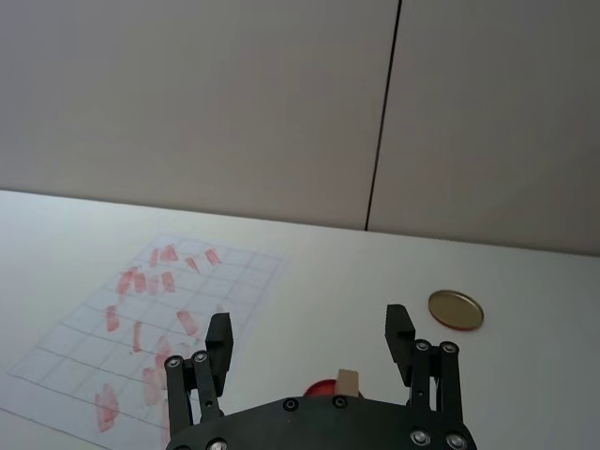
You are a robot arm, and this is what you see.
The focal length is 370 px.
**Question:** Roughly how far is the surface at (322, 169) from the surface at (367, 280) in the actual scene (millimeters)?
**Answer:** approx. 187 mm

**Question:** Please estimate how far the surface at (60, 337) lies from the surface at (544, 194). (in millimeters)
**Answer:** approx. 677 mm

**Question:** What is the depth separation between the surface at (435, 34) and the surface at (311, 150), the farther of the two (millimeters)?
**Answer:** approx. 85 mm

